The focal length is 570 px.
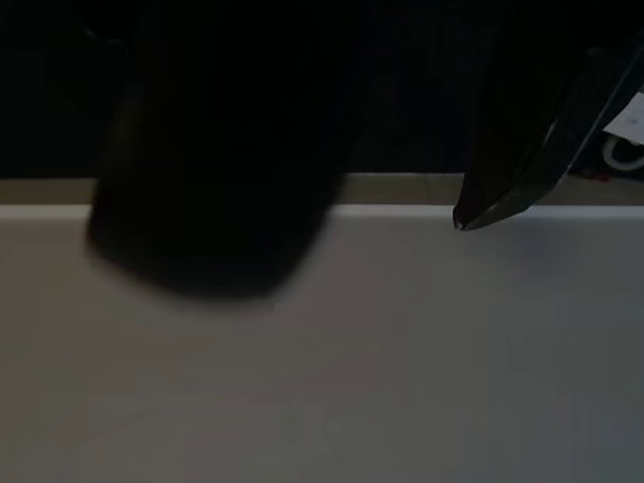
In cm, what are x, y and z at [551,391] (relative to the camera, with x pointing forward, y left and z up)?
(44.6, -17.6, -11.6)

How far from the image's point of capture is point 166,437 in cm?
39.6

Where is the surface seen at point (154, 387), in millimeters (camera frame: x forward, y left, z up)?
(437, 133, -116)

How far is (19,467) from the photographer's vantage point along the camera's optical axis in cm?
37.0

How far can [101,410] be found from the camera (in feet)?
1.364

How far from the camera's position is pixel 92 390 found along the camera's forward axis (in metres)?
0.433

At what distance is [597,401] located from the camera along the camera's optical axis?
0.438 m

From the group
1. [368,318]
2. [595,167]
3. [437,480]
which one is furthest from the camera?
[595,167]

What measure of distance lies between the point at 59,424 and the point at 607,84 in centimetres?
43.0

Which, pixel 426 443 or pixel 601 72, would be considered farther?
pixel 426 443

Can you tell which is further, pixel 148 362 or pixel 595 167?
pixel 595 167

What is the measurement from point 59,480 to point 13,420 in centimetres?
7.6

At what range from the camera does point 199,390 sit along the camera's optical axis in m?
0.436

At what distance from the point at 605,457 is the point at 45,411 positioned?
40.8 cm

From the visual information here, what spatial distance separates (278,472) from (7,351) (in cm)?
26.9

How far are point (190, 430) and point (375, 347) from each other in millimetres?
170

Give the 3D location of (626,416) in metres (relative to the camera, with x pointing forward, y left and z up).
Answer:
(0.427, -0.223, -0.129)

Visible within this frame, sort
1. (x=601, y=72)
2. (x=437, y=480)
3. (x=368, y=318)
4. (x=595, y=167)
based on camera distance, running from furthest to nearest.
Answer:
(x=595, y=167)
(x=368, y=318)
(x=437, y=480)
(x=601, y=72)

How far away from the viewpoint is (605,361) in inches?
18.69

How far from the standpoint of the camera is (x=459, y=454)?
0.393 meters

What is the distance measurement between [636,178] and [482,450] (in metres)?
0.483

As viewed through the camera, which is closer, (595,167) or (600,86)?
(600,86)

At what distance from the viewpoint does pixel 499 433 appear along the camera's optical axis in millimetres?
410
